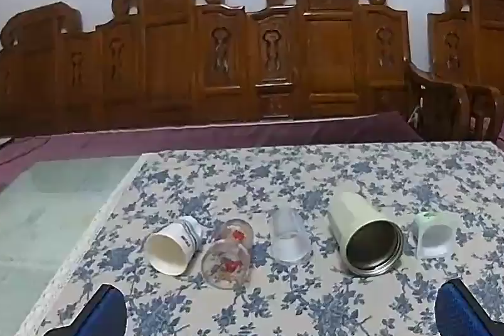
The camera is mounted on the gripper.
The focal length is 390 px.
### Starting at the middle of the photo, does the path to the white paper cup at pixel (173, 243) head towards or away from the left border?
Towards.

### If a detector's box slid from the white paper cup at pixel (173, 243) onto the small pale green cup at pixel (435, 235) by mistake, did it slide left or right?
Right.

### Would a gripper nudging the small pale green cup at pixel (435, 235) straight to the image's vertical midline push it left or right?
Left.

